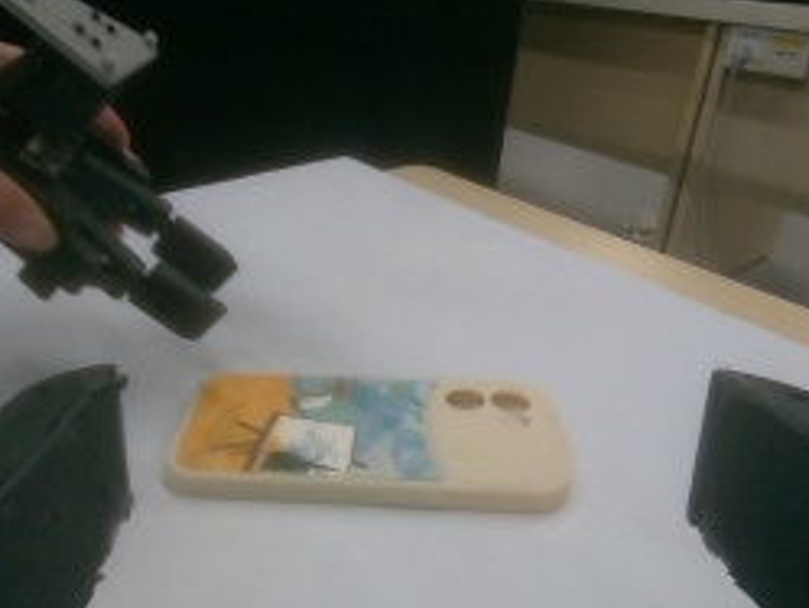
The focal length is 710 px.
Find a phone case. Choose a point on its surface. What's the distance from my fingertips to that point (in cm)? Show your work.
Where the fingertips would meet: pixel (399, 396), depth ≈ 11.2 cm
Phone case: pixel (385, 443), depth ≈ 30.8 cm
Ahead = object depth - fingertip depth = 30.8 - 11.2 = 19.6 cm
Right of the fingertips ≈ 0.9 cm
Down from the fingertips ≈ 3.2 cm
Distance = sqrt(ahead^2 + right^2 + down^2) = sqrt(19.6^2 + 0.9^2 + 3.2^2) = 19.9 cm
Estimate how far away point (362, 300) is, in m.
0.452
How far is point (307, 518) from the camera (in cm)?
28.3
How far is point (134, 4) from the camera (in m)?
1.143
